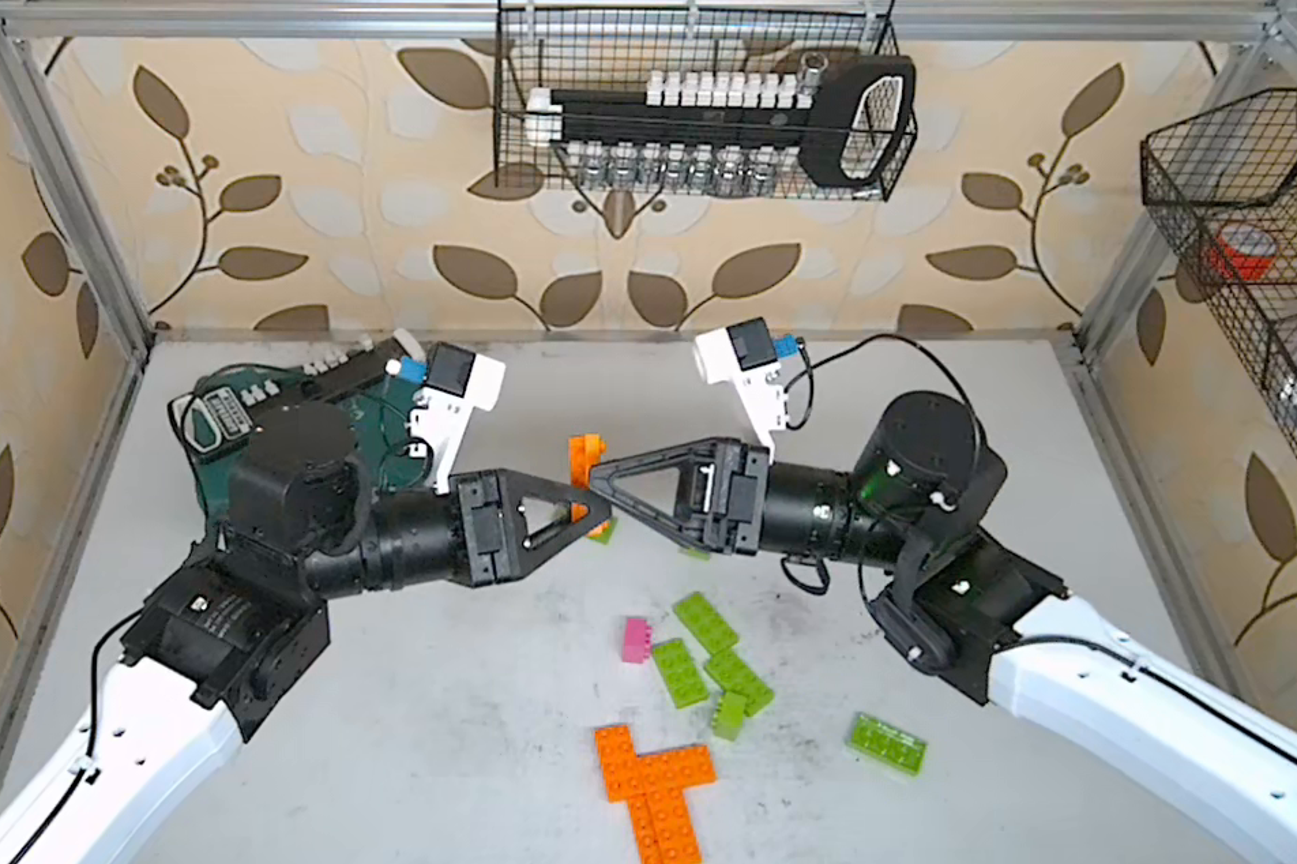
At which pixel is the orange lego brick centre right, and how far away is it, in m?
(675, 837), 0.845 m
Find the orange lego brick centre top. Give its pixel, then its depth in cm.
(661, 772), 87.4 cm
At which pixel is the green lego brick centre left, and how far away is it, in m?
(675, 660), 0.956 m
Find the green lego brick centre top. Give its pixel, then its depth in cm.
(698, 613), 99.3 cm
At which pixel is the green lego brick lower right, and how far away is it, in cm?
(891, 746), 90.4 cm
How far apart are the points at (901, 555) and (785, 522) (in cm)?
6.8
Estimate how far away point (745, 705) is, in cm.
90.9
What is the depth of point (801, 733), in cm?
91.5
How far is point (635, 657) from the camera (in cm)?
95.8
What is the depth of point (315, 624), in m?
0.53
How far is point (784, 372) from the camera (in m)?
0.63
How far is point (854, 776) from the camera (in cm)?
89.3
